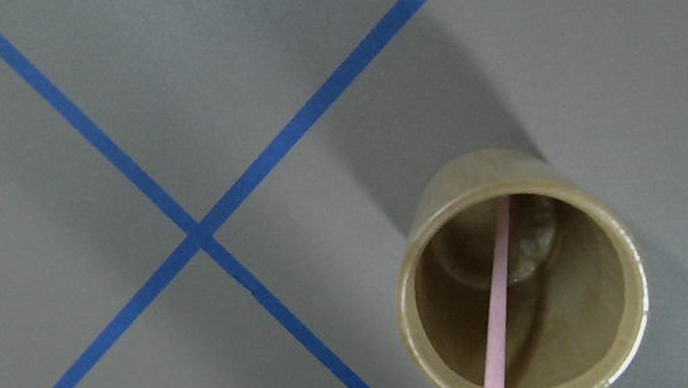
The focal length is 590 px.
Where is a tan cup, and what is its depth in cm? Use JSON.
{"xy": [578, 314], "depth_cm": 23.3}
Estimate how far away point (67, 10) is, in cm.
30.9
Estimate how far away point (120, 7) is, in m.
0.305
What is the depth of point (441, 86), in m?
0.296
